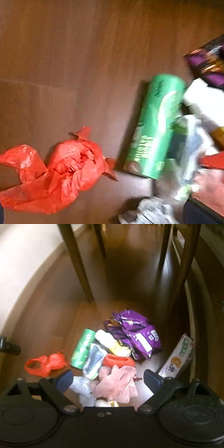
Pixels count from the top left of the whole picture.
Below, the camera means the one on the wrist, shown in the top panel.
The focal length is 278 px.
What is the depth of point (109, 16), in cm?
42.1
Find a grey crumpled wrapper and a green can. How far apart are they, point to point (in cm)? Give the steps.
Grey crumpled wrapper: at (156, 222), depth ≈ 34.0 cm
Green can: at (154, 126), depth ≈ 35.4 cm
Gap in the image plane ≈ 12.5 cm
Depth gap = 35.4 − 34.0 = 1.4 cm
Distance = √(gap in the image plane² + depth gap²) = √(12.5² + 1.4²) = 12.6 cm
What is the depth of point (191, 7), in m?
0.430
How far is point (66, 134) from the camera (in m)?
0.408
